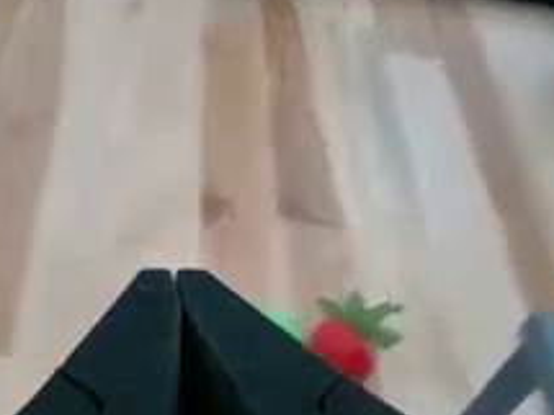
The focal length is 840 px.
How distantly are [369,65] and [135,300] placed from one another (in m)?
0.536

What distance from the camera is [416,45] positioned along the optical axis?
2.120 ft

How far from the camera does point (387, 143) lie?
21.78 inches

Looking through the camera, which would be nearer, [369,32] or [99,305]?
[99,305]

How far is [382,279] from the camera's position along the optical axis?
46.8 centimetres

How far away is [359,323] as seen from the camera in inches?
15.97

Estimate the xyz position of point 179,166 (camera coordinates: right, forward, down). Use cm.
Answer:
(-5.7, 48.5, -2.4)

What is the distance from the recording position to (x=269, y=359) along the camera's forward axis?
0.079 metres

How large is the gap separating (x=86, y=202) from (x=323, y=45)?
0.245m

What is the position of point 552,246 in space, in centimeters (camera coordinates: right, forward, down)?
(15.3, 52.5, 2.1)

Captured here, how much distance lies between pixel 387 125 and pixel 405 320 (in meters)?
0.160

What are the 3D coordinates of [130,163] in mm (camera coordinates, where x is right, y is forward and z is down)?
(-85, 476, -25)

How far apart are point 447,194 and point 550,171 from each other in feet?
0.276

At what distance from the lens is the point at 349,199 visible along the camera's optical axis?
50.6cm

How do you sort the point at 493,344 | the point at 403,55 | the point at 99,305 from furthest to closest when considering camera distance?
the point at 403,55 → the point at 493,344 → the point at 99,305

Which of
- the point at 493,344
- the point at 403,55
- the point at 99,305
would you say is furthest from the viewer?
the point at 403,55

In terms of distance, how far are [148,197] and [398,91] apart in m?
0.215

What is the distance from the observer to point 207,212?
1.525 ft

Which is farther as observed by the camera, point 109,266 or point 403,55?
point 403,55

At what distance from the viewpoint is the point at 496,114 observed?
1.987 ft

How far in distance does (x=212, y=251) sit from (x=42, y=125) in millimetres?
129

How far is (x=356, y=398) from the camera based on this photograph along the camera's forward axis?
0.073m
